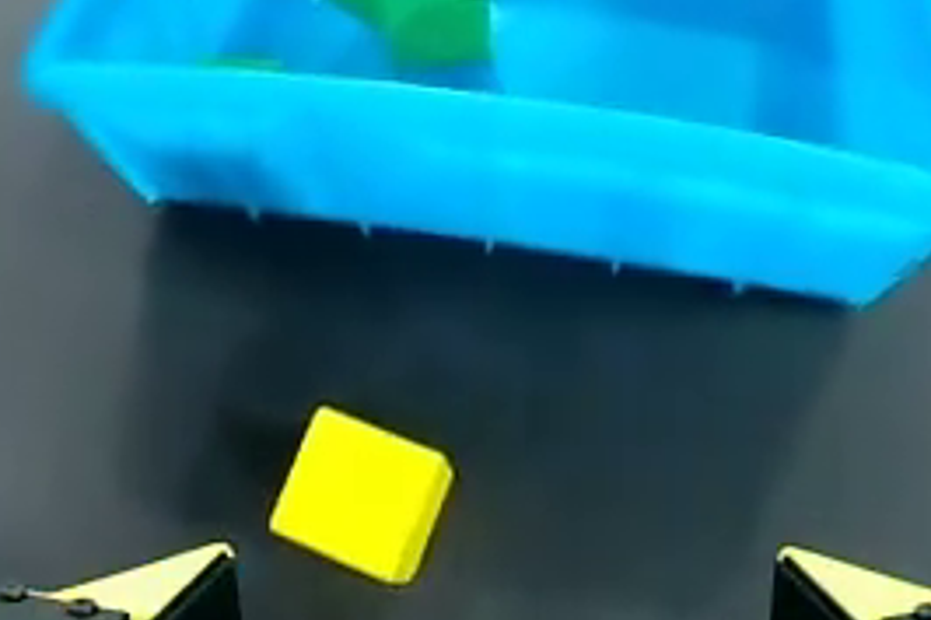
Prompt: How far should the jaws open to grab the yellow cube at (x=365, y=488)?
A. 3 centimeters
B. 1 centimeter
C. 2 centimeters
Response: A

